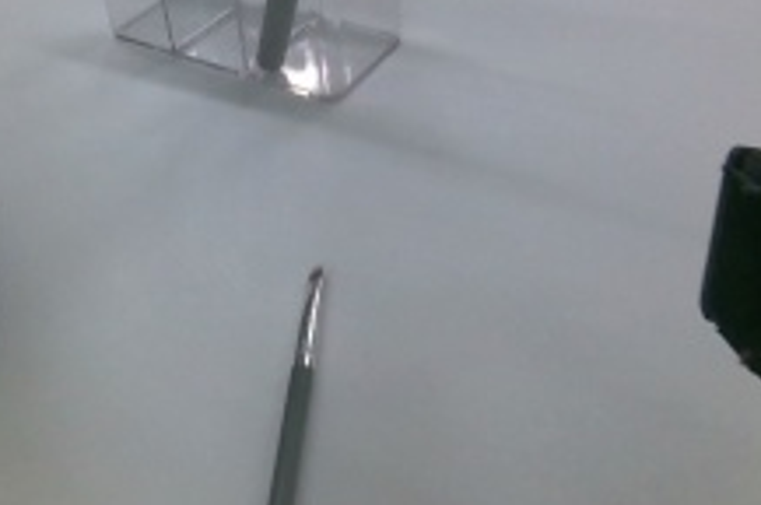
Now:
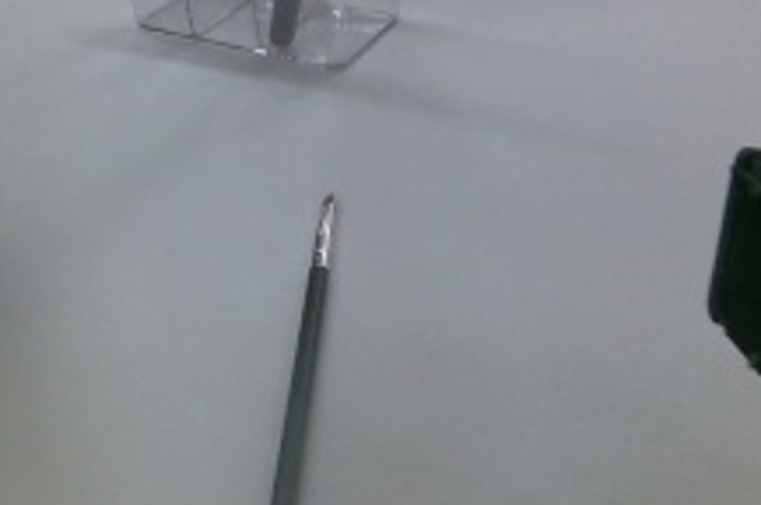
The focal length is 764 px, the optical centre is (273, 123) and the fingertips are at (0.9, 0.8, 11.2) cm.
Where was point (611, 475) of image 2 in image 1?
out of view
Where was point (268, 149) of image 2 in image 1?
[251, 197]
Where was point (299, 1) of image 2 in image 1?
[291, 21]
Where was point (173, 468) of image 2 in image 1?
out of view
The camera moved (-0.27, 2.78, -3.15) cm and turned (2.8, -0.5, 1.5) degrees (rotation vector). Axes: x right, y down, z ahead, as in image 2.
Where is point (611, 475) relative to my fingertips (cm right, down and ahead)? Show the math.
In image 1: out of view, so can't triangulate
Depth ≈ 16.7 cm
Right of the camera ≈ 7.5 cm
Down from the camera ≈ 7.8 cm
From the fingertips = (right, down, depth) − fingertips = (7.5, 7.8, 16.7) − (0.9, 0.8, 11.2) = (6.6, 7.0, 5.5) cm
Would the fingertips close on that exact spot? no
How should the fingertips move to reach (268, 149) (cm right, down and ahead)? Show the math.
In image 1: (251, 197)
Lens distortion: small
Corrected for the turn = (251, 197) rotated by (-2.8, 0.5, -1.5) degrees = (260, 235)
Disparity in y = 235 − 149 = 86 px
Pixels from centre = 235 − 123 = 112 px
Depth = (focal length × move down − pixels from centre × move ahead) ÷ disparity = (764 × 2.78 − 112 × (-3.15)) ÷ 86 = (2123.92 − (-352.8)) ÷ 86 = 2476.72 ÷ 86 = 28.8 cm
Right of the camera = (x − centre x) × depth ÷ focal length = (268 − 273) × 28.8 ÷ 764 = -0.2 cm
Down from the camera = (y − centre y) × depth ÷ focal length = (149 − 123) × 28.8 ÷ 764 = 1.0 cm
From the fingertips = (right, down, depth) − fingertips = (-0.2, 1.0, 28.8) − (0.9, 0.8, 11.2) = (-1.1, 0.2, 17.6) cm
Would the fingertips close on that exact spot? no
